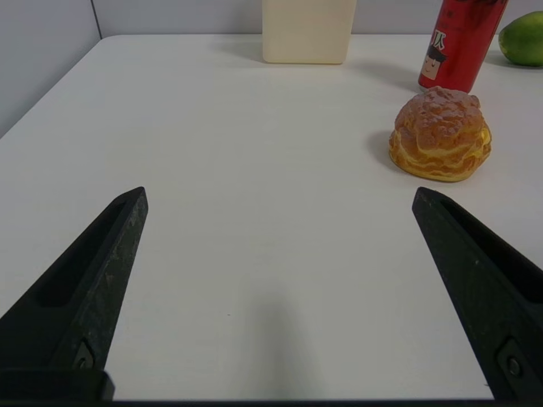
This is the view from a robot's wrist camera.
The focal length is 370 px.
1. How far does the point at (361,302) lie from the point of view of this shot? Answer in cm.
I'd estimate 20.9 centimeters.
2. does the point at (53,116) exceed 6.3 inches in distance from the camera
Yes
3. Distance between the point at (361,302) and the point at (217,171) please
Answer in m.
I get 0.155 meters.
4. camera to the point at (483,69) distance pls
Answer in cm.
That's 47.8 centimeters.
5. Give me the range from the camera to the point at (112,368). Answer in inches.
I'd estimate 6.8 inches.
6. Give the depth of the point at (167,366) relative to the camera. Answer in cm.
It's about 17.6 centimeters away.
